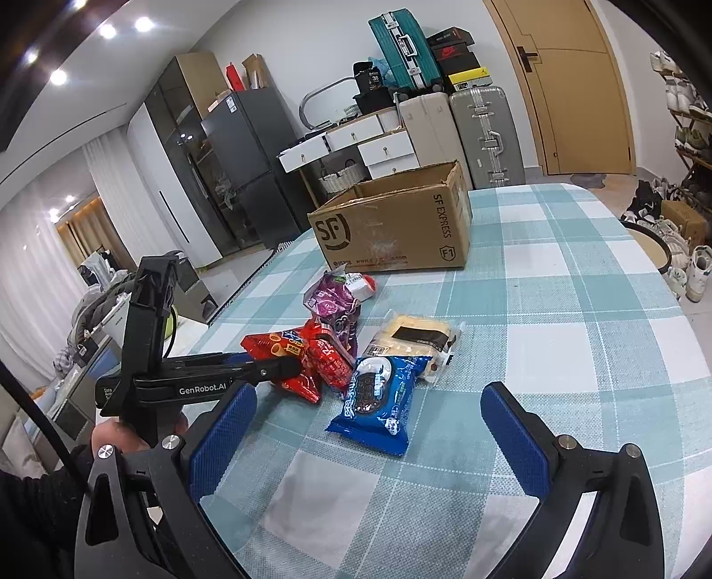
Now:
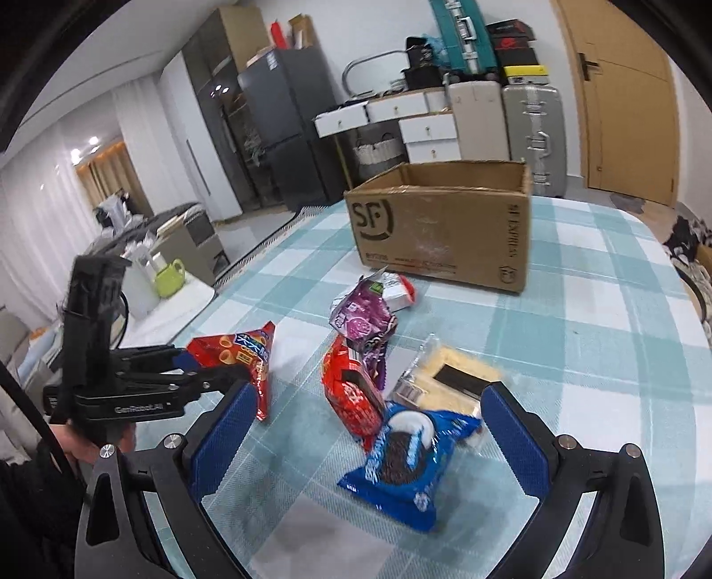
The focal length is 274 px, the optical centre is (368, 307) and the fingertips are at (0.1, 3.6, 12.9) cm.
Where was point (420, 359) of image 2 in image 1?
[381, 327]
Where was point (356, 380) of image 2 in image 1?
[327, 339]
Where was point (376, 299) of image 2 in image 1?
[340, 287]
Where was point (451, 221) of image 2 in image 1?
[392, 219]
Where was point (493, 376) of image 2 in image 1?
[443, 328]
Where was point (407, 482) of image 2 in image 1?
[377, 410]
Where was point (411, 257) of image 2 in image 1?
[369, 257]
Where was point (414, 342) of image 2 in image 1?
[378, 320]
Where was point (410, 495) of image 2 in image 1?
[381, 421]
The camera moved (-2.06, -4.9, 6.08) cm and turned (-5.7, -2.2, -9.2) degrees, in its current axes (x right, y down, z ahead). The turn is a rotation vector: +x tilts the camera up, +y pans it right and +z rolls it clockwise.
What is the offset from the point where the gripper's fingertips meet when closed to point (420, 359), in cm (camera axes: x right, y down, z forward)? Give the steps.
In image 1: (381, 327)
Lens distortion: small
With the camera's turn undone = (381, 327) rotated by (5.7, 2.2, 9.2) degrees = (390, 302)
Disparity in y = 302 - 359 = -57 px
Pixels from centre = 302 - 307 = -5 px
Depth = (focal length * move down - pixels from centre * move ahead) / disparity = (274 * (-4.9) - (-5) * 6.08) / (-57) = (-1342.6 - (-30.4)) / (-57) = -1312.2 / (-57) = 23.0 cm
Right of the camera = (x - centre x) * depth / focal length = (420 - 368) * 23.0 / 274 = 4.4 cm
Down from the camera = (y - centre y) * depth / focal length = (359 - 307) * 23.0 / 274 = 4.4 cm
Offset = (right, down, depth) - fingertips = (4.4, 4.4, 23.0) - (0.1, 3.6, 12.9) = (4.3, 0.8, 10.1) cm
Would the fingertips close on that exact spot? no
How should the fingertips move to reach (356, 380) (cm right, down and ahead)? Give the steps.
In image 1: (327, 339)
Lens distortion: small
With the camera's turn undone = (327, 339) rotated by (5.7, 2.2, 9.2) degrees = (335, 306)
Disparity in y = 306 - 380 = -74 px
Pixels from centre = 306 - 307 = -1 px
Depth = (focal length * move down - pixels from centre * move ahead) / disparity = (274 * (-4.9) - (-1) * 6.08) / (-74) = (-1342.6 - (-6.08)) / (-74) = -1336.52 / (-74) = 18.1 cm
Right of the camera = (x - centre x) * depth / focal length = (356 - 368) * 18.1 / 274 = -0.8 cm
Down from the camera = (y - centre y) * depth / focal length = (380 - 307) * 18.1 / 274 = 4.8 cm
Offset = (right, down, depth) - fingertips = (-0.8, 4.8, 18.1) - (0.1, 3.6, 12.9) = (-0.9, 1.2, 5.2) cm
Would the fingertips close on that exact spot? no
